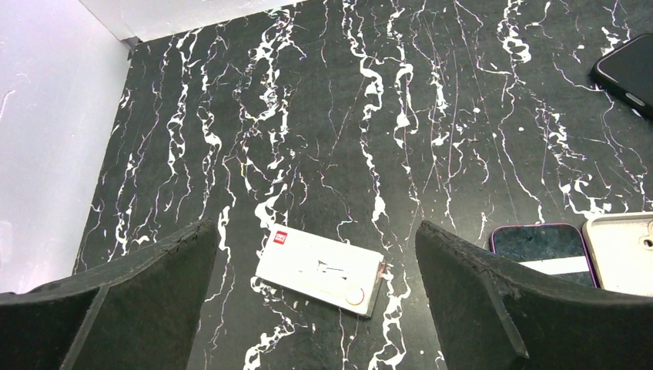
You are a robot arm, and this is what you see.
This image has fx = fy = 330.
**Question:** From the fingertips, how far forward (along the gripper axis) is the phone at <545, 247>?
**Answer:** 6.2cm

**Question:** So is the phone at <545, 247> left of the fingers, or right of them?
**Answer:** Right

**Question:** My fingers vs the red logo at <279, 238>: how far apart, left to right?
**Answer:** 3.7cm to the left

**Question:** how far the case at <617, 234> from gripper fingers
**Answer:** 28.7cm

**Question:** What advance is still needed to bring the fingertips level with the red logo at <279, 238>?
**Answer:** 8.6cm

